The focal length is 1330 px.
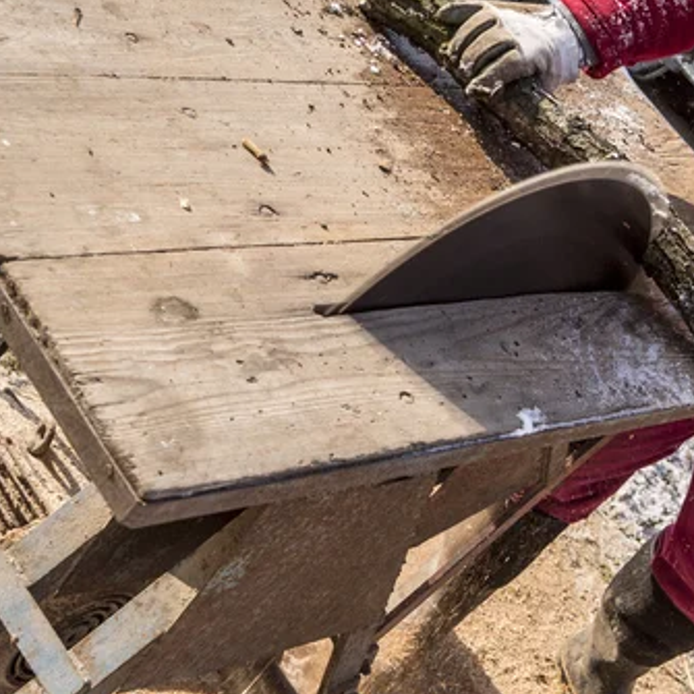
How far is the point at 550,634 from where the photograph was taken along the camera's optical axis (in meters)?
4.12

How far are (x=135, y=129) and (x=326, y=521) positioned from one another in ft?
2.24

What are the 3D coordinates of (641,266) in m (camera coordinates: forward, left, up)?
(2.34, -0.51, 0.14)

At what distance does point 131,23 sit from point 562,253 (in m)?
0.84

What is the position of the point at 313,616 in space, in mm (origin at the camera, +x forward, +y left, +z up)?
(2327, 58, -472)

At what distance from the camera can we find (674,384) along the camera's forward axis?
7.41ft

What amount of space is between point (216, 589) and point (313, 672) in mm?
919

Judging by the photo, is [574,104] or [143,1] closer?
[143,1]

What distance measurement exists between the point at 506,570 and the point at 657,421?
1394mm

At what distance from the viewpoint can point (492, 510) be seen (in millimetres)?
3155

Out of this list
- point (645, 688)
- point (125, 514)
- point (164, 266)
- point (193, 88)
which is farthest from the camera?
point (645, 688)

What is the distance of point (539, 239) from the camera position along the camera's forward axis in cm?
205

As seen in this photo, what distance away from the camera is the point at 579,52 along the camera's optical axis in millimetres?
2608

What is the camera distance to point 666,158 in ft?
9.51

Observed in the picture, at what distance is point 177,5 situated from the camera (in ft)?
7.89

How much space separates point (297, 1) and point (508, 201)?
1.01 meters

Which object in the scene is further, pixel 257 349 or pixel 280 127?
pixel 280 127

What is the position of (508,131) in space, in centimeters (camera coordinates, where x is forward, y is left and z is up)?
(261, -31, 42)

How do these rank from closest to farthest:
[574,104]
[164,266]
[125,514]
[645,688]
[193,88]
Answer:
1. [125,514]
2. [164,266]
3. [193,88]
4. [574,104]
5. [645,688]

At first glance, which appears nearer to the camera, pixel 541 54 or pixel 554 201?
pixel 554 201

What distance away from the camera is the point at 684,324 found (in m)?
2.38

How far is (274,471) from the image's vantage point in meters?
1.63

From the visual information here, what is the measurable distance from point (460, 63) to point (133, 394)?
1.19m
